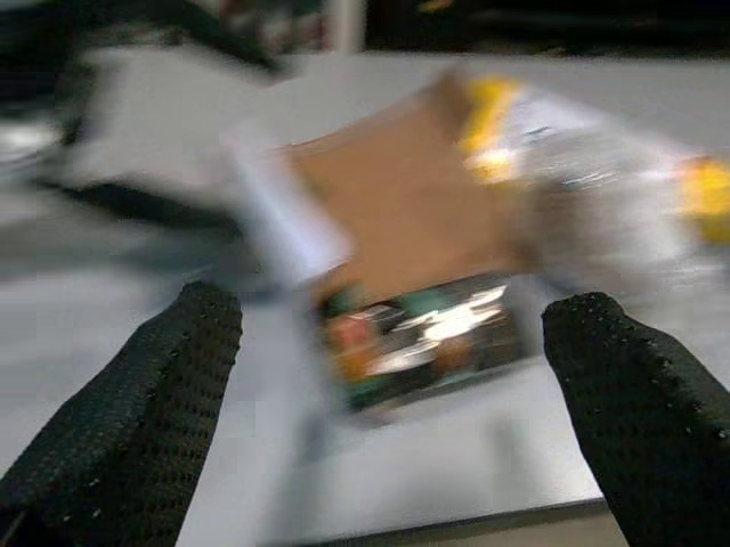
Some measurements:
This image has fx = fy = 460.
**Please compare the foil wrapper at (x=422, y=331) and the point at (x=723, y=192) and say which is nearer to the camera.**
Should be the foil wrapper at (x=422, y=331).

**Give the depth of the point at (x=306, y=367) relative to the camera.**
19.5 cm, roughly.

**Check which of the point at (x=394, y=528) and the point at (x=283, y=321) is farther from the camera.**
The point at (x=283, y=321).

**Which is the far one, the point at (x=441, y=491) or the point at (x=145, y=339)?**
The point at (x=441, y=491) sits farther back.

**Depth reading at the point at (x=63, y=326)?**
It's about 20.7 cm away.

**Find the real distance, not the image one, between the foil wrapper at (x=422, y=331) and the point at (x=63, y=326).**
About 16.0 cm apart.

